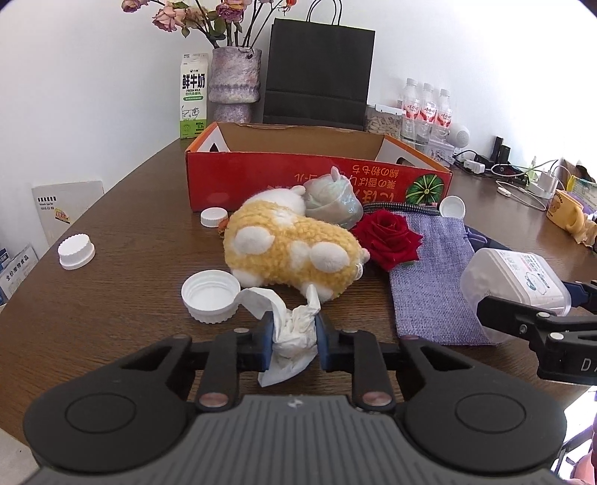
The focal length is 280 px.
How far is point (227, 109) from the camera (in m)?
0.610
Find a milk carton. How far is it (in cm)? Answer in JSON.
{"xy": [193, 95], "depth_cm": 58.9}
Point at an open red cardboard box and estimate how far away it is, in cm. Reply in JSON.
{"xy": [261, 179], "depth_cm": 28.8}
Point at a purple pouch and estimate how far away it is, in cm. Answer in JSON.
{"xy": [433, 291], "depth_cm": 21.4}
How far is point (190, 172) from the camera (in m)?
0.272
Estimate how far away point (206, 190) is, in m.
0.287
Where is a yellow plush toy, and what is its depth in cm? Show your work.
Position in the image: (291, 254)
Opposite edges: (243, 203), (334, 299)
Span in pixels = √((334 - 243)² + (299 - 203)²) = 132 px
Physical span ≈ 9.5 cm
Distance = focal length × physical span / span in pixels = 280 × 9.5 / 132 = 20.2 cm
